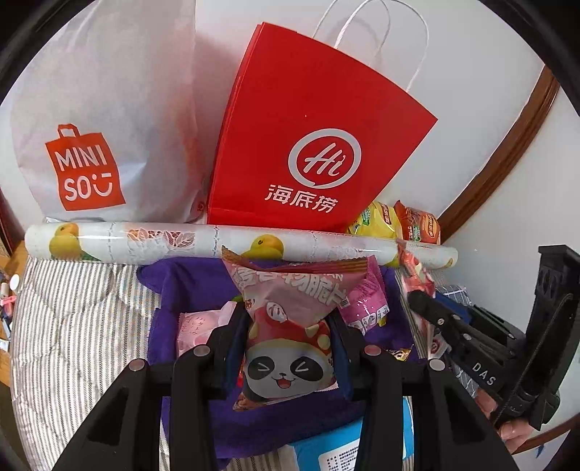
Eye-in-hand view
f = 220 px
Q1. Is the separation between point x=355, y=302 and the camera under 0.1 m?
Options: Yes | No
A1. No

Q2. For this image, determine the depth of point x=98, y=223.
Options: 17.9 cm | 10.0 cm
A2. 17.9 cm

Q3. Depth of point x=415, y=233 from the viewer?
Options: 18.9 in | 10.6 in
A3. 18.9 in

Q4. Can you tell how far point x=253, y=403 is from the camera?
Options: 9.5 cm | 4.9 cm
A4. 9.5 cm

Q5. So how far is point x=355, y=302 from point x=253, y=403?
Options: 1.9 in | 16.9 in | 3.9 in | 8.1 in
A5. 8.1 in

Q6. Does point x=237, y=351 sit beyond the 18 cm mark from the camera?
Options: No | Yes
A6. No

